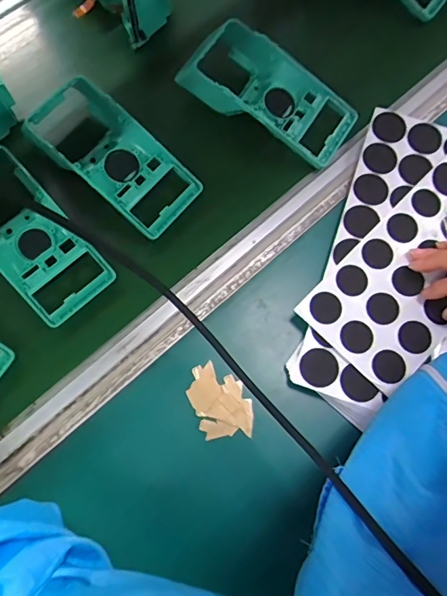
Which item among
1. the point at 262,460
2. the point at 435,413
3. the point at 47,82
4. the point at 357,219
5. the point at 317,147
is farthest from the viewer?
the point at 47,82

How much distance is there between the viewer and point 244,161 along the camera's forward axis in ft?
1.884

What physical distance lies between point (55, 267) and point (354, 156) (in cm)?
33.2

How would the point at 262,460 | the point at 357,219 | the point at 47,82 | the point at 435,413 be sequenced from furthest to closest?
the point at 47,82 → the point at 357,219 → the point at 262,460 → the point at 435,413

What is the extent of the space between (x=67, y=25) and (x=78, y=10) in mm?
23

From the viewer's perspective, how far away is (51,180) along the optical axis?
1.649 ft

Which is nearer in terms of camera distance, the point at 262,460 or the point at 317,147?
the point at 262,460

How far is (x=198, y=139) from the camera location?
1.970 ft

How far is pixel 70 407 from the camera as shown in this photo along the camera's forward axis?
423 mm

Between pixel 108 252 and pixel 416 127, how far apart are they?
344 millimetres

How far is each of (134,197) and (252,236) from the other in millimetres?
126

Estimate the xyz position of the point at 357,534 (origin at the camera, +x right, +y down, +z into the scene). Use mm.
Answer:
(69, 122, 241)

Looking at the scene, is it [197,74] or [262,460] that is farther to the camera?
[197,74]

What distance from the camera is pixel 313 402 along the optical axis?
42.5 cm

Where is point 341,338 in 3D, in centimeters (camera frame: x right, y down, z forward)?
(10.6, 3.7, 41.8)

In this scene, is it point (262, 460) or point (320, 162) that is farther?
point (320, 162)

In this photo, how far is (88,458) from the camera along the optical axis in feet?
1.364

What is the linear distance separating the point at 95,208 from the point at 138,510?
29.9 centimetres

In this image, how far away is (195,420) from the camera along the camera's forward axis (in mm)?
419

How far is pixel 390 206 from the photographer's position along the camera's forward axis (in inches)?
18.15

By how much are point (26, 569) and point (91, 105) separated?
44.5cm

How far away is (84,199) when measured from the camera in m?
0.495

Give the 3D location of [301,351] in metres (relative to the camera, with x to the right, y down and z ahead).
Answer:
(0.071, 0.048, 0.425)
